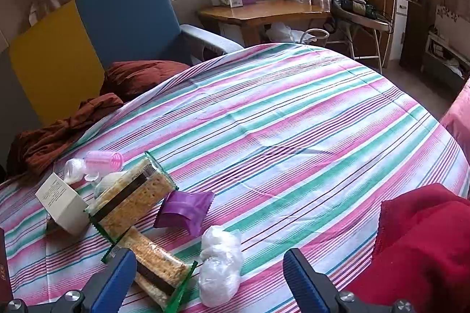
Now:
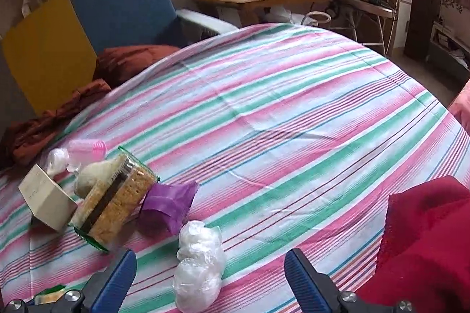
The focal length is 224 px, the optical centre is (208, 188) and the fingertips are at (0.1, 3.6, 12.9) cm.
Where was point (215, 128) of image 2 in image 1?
[226, 144]
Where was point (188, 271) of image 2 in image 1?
[213, 268]
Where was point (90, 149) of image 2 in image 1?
[108, 160]
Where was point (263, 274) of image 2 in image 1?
[275, 271]
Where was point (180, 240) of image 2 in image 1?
[203, 242]
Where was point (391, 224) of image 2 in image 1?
[383, 226]
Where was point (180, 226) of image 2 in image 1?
[199, 230]
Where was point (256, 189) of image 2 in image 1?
[265, 199]
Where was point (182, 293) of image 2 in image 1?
[208, 288]
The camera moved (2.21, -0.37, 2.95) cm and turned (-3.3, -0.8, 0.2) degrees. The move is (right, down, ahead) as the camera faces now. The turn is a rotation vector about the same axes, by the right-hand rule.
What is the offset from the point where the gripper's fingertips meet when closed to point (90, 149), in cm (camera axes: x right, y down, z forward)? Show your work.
Match in image 1: (108, 160)
Lens distortion: too large to triangulate
Depth by eye ≈ 28.7 cm
Right of the camera ≈ -17.1 cm
Down from the camera ≈ -5.7 cm
From the fingertips = (right, down, depth) - fingertips = (-17.1, -5.7, 28.7) - (0.1, 3.6, 12.9) = (-17.2, -9.3, 15.8) cm
Would closing now pinch that exact spot? no
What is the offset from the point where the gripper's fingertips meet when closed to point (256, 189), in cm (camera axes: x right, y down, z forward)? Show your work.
Match in image 1: (265, 199)
Lens distortion: too large to triangulate
Depth by eye ≈ 22.9 cm
Right of the camera = (x - centre x) · depth / focal length = (256 - 208) · 22.9 / 224 = 4.9 cm
Down from the camera = (y - centre y) · depth / focal length = (189 - 188) · 22.9 / 224 = 0.1 cm
From the fingertips = (right, down, depth) - fingertips = (4.9, 0.1, 22.9) - (0.1, 3.6, 12.9) = (4.8, -3.5, 10.0) cm
Would closing now pinch that exact spot? no
